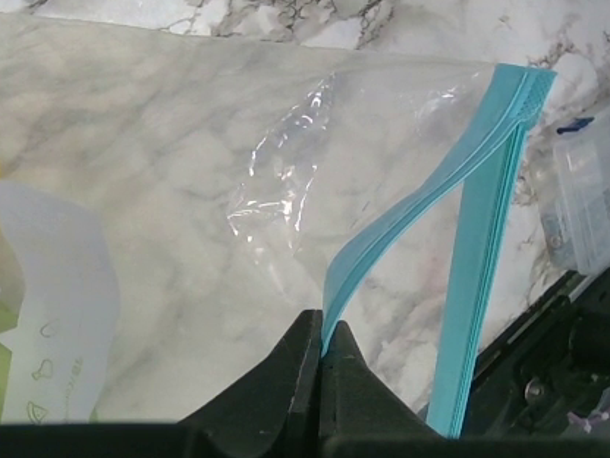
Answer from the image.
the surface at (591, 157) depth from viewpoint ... 51.7 centimeters
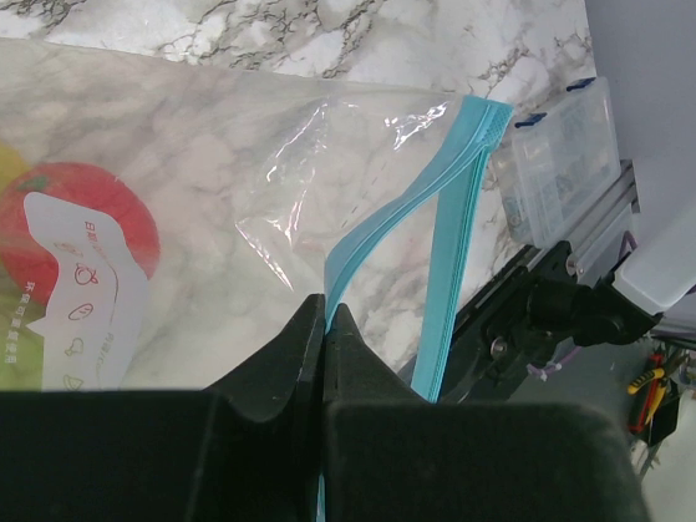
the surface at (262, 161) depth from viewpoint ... 35.8 centimeters
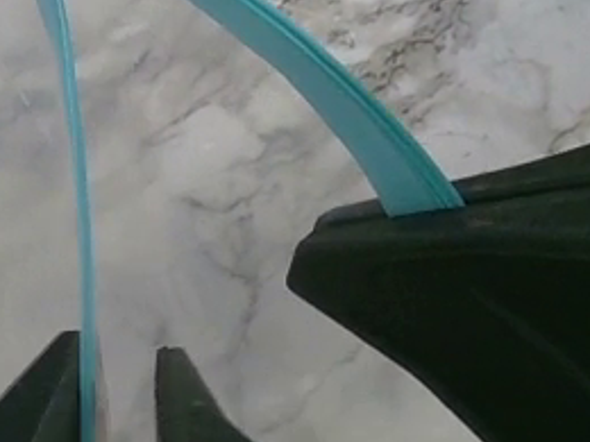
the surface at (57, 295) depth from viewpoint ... 33.4 centimeters
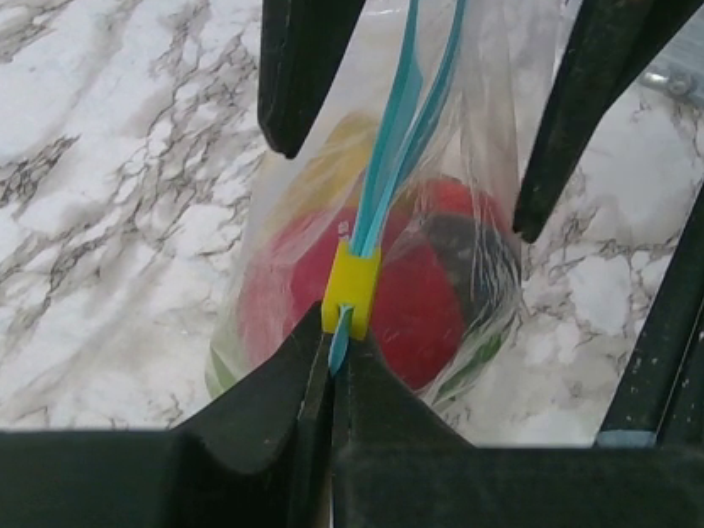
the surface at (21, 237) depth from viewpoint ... 40.2 centimeters
